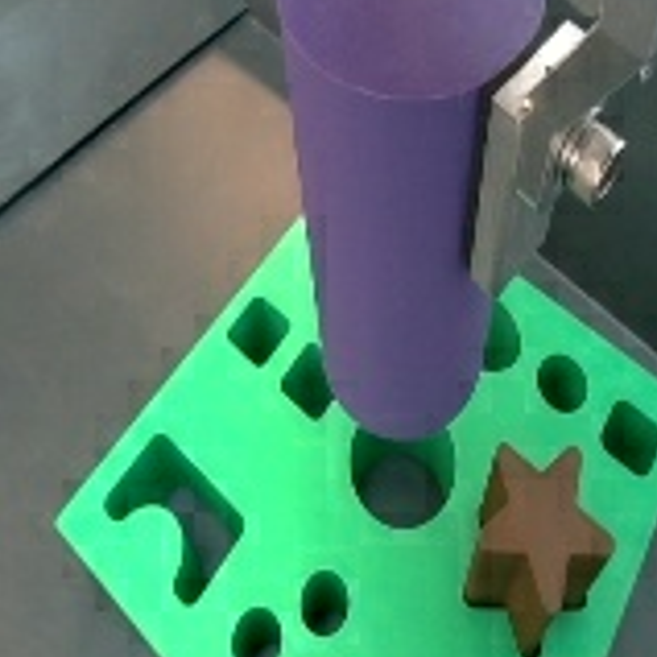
<question>Depth to point (68, 613), please. Give it in m. Number only.</question>
<answer>0.351</answer>
<question>what is distance of point (634, 146) to the camera
Give it in m. Number only.</question>
<answer>0.351</answer>
<question>nearer the camera? point (353, 68) or point (576, 283)</question>
<answer>point (353, 68)</answer>
<question>Identify the one closer to the camera: point (642, 295) or point (634, 601).</question>
<answer>point (634, 601)</answer>
<question>At what distance from the camera does point (270, 382) appear? Give it in m. Number only.</question>
<answer>0.343</answer>
<question>In three-dimensional space, how far apart are point (634, 146) and point (68, 613)? Give it in m. Number only.</question>
<answer>0.362</answer>
